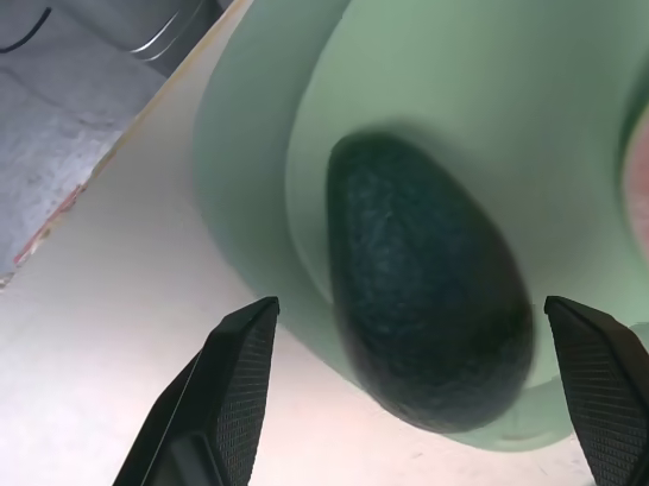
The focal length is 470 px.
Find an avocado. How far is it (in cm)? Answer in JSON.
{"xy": [428, 296], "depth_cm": 13.1}
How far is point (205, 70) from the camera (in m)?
0.144
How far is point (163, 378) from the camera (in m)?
0.168
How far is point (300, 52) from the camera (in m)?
0.148
